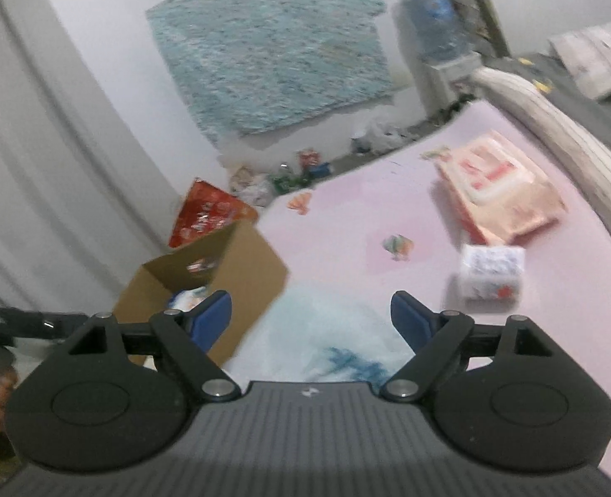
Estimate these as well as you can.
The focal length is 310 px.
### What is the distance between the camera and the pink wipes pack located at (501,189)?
30.6 cm.

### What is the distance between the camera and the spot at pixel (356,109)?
168.8 cm.

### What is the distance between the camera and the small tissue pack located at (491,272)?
25.0 cm.

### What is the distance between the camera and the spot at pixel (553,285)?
24.1 cm.

